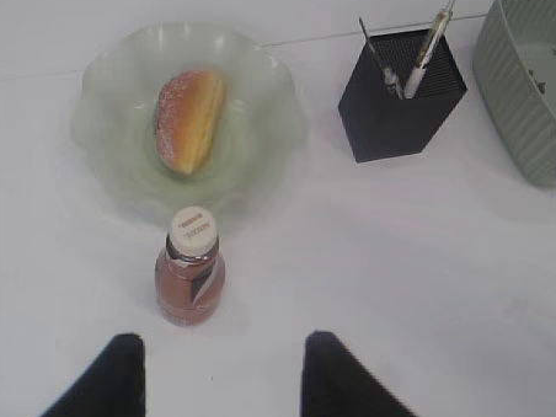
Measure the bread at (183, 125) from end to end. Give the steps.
Physical span ≈ 10.2 cm
Endpoints: (172, 169), (199, 71)
Apparent span = √((199 − 172)² + (169 − 71)²) = 102 px
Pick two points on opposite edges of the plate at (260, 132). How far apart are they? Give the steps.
Physical span ≈ 21.8 cm
Endpoints: (73, 131), (303, 114)
Apparent span = √((303 − 73)² + (131 − 114)²) = 231 px
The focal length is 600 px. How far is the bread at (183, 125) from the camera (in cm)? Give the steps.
Distance from the camera = focal length × physical span ÷ apparent span = 600 × 10.2 ÷ 102 = 60.0 cm
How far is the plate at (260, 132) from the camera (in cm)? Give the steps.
Distance from the camera = focal length × physical span ÷ apparent span = 600 × 21.8 ÷ 231 = 56.6 cm
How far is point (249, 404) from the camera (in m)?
0.51
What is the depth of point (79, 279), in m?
0.55
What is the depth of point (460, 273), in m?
0.57
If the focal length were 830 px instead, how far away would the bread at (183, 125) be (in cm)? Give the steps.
Distance from the camera = focal length × physical span ÷ apparent span = 830 × 10.2 ÷ 102 = 83.0 cm
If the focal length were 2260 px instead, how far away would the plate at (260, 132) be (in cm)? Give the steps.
Distance from the camera = focal length × physical span ÷ apparent span = 2260 × 21.8 ÷ 231 = 213.3 cm
